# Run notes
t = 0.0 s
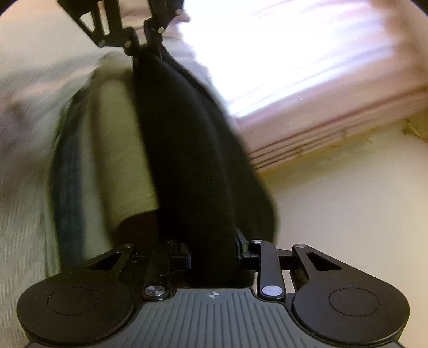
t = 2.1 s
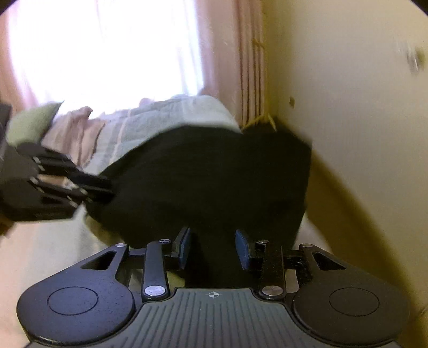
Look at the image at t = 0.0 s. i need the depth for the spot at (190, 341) 38 mm
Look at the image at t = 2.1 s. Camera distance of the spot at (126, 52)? 1168 mm
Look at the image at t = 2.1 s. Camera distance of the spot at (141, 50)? 1188 mm
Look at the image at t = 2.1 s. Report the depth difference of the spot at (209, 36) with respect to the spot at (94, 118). 321 mm
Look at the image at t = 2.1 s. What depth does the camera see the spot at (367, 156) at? 926 mm
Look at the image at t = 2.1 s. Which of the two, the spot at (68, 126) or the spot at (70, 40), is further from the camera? The spot at (70, 40)
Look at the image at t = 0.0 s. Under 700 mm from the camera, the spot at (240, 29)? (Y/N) N
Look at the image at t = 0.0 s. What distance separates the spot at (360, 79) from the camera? 1040 mm
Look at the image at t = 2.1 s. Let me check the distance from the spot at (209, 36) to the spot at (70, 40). 1097 mm
